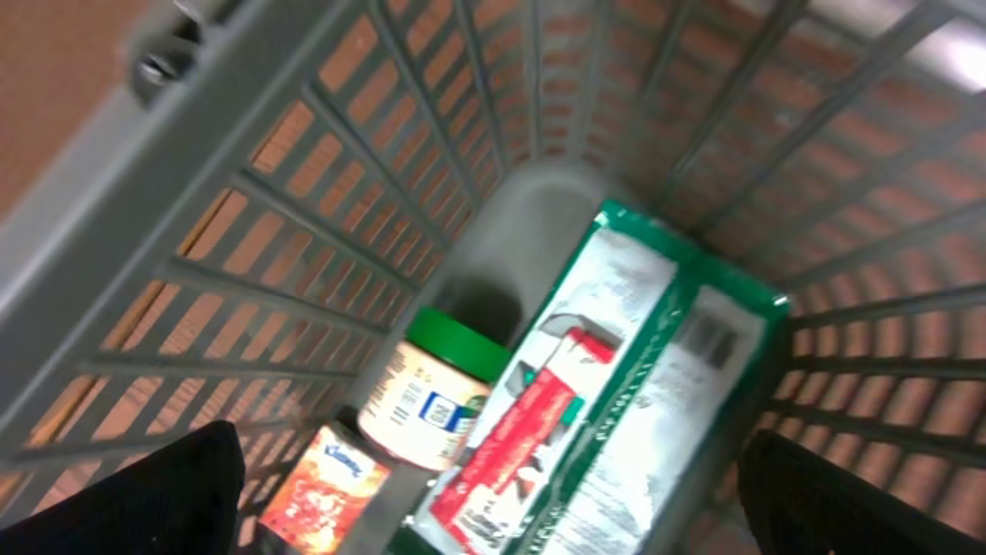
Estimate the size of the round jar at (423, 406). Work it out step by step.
Physical size ~ 8.3 cm
Opposite edges: (395, 457), (467, 328)
Size in pixels = sqrt((467 - 395)**2 + (457 - 328)**2) = 148 px
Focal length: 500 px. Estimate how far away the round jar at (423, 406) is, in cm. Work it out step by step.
Distance = focal length * physical size / size in pixels = 500 * 8.3 / 148 = 28.0 cm
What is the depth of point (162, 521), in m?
0.074
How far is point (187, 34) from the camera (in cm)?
13.1
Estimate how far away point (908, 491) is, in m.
0.194
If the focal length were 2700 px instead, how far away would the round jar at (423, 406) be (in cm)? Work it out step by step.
Distance = focal length * physical size / size in pixels = 2700 * 8.3 / 148 = 151.4 cm
